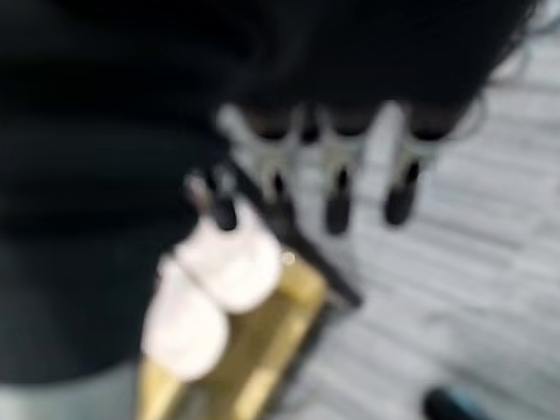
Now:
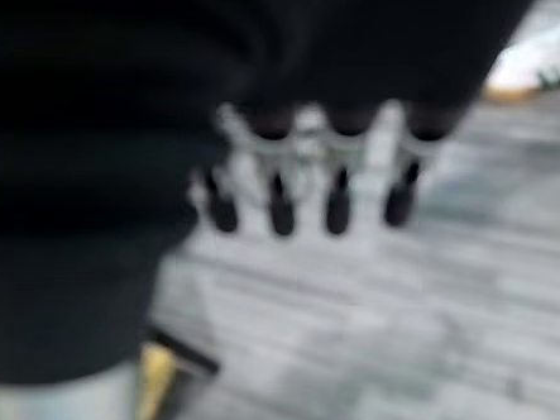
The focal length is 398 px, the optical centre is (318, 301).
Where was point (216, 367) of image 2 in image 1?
[359, 301]
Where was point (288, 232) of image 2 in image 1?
moved
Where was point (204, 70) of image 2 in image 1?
on the gripper
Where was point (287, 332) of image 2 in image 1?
[436, 273]
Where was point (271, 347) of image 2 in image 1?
[416, 287]
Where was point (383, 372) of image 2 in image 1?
[545, 328]
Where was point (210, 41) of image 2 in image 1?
on the gripper
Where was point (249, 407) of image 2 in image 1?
[388, 343]
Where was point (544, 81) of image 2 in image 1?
out of view
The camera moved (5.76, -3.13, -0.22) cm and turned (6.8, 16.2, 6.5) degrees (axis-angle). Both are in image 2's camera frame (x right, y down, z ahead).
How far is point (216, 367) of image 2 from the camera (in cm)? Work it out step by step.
Match in image 1: (359, 301)
Lens distortion: small
Without the rotation = (359, 301) rotated by (-6.8, -16.2, -6.5) degrees = (248, 351)
Parallax in x = 248 - 216 = 32 px
Pixels from centre = 248 - 318 = -70 px
Depth = (focal length * move right - pixels from centre * move ahead) / parallax = (398 * 5.76 - (-70) * (-0.22)) / 32 = (2292.48 - 15.4) / 32 = 2277.08 / 32 = 71.2 cm
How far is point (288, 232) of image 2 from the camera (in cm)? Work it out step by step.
Match in image 1: it moved, so can't triangulate
Depth: about 24.0 cm
